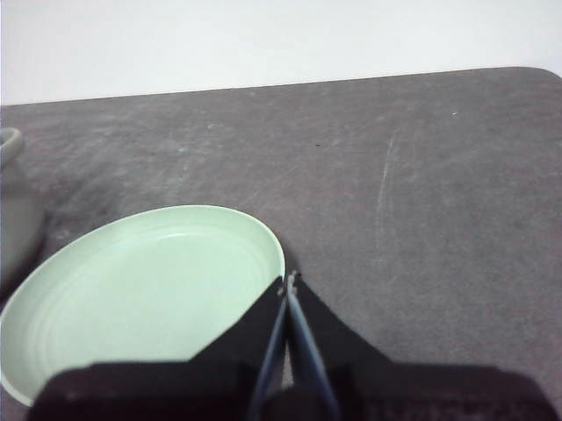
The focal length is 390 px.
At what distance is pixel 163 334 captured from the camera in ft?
0.893

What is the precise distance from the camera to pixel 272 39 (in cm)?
72.9

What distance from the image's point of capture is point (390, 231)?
1.142 feet

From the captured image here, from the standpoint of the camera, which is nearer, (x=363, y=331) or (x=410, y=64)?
(x=363, y=331)

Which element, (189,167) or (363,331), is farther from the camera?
(189,167)

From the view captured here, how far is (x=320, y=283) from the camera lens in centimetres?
30.5

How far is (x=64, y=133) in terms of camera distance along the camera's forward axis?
66.4 centimetres

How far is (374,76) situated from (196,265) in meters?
0.567

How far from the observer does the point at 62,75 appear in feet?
2.681

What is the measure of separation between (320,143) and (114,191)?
26.2 cm

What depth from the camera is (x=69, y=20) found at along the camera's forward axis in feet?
2.467

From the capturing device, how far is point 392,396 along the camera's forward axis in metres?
0.053

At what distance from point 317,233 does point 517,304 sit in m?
0.162

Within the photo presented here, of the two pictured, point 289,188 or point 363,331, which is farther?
point 289,188

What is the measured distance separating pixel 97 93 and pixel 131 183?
45.8 cm

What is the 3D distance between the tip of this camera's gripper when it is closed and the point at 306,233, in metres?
0.228

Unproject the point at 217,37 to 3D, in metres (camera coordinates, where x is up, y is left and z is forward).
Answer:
(0.321, 0.131, 0.740)

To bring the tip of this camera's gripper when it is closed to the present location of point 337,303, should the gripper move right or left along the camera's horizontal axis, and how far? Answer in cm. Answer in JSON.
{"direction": "right", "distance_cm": 3.6}

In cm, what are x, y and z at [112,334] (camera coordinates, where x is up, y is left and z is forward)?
(-8.8, 12.3, 27.9)

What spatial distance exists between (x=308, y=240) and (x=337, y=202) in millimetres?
67

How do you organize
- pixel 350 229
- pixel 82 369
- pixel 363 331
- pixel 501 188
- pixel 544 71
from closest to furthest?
1. pixel 82 369
2. pixel 363 331
3. pixel 350 229
4. pixel 501 188
5. pixel 544 71

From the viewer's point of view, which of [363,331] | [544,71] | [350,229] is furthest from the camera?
[544,71]

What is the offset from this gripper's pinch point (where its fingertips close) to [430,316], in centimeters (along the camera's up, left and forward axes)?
(-4.6, -9.6, 13.4)

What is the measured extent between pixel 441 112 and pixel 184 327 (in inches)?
18.30

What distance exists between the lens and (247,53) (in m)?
0.749

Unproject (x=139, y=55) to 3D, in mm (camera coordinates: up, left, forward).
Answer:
(300, 290, 776)

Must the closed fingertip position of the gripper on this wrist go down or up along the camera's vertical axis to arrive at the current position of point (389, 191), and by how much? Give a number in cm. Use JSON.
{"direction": "up", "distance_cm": 4.4}
